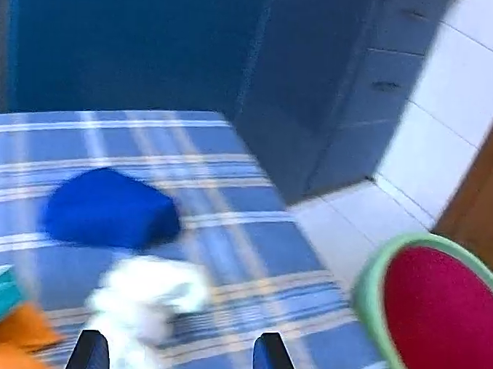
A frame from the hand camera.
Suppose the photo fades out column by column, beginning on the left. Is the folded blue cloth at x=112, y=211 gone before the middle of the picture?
yes
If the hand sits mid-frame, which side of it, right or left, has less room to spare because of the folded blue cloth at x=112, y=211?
left
